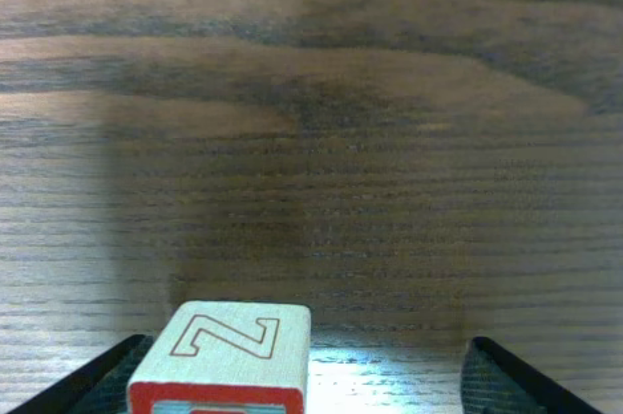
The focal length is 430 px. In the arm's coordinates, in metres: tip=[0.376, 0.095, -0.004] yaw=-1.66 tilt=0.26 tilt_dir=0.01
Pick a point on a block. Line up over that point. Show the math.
Block: pixel (221, 373)
Where the gripper would land: (302, 359)
Gap right in the picture: about -0.013 m
Gap up in the picture: about 0.010 m, after correcting for the viewing angle (in raw pixels, the point is below the landing spot)
Picture right, in the arm's axes = (cos(yaw), sin(yaw)) = (cos(-1.66), sin(-1.66)) = (-0.089, -0.996)
Picture up, in the arm's axes = (-sin(yaw), cos(yaw)) = (0.996, -0.089)
Move = gap right * picture right + gap up * picture up = -0.013 * (-0.089, -0.996) + 0.010 * (0.996, -0.089) = (0.011, 0.012) m
New position = tip + move = (0.376, 0.095) + (0.011, 0.012) = (0.387, 0.107) m
Length of the move = sqrt(0.011^2 + 0.012^2) = 0.016 m
Lined up to begin with (within 0.02 m)? 0.016 < 0.02, so yes
